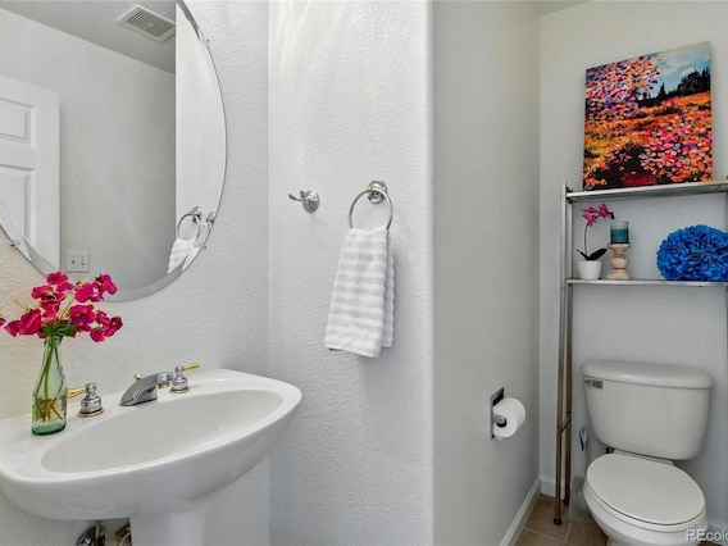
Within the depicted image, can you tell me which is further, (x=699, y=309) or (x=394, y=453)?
(x=699, y=309)

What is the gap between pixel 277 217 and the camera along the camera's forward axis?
1382mm

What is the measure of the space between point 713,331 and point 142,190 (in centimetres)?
218

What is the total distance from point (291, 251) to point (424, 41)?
2.36 ft

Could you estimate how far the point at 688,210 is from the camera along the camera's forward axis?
1744 millimetres

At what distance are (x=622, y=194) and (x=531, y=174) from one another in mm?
384

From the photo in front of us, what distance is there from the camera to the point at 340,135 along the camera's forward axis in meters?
1.22

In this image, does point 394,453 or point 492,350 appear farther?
point 492,350

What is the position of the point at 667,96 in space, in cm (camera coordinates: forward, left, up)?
(174, -128, 75)

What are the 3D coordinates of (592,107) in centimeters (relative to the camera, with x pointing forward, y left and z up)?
(189, -105, 77)

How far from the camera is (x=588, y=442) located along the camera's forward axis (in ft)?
6.39

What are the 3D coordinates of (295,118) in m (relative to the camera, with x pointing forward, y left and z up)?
(1.34, 0.23, 0.51)

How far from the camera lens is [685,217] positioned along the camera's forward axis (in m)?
1.75

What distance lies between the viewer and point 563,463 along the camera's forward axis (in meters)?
1.97

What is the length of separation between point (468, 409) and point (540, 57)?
181cm

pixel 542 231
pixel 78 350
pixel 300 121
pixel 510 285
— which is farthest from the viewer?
pixel 542 231

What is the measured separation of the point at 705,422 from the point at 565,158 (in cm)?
125

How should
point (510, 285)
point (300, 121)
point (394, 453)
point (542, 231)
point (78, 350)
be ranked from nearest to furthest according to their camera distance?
1. point (78, 350)
2. point (394, 453)
3. point (300, 121)
4. point (510, 285)
5. point (542, 231)

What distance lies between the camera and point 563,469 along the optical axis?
1.97 meters

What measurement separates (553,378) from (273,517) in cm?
144

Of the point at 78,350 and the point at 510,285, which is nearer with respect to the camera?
the point at 78,350

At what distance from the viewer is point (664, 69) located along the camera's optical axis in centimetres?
176

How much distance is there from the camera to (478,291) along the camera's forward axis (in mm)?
1369
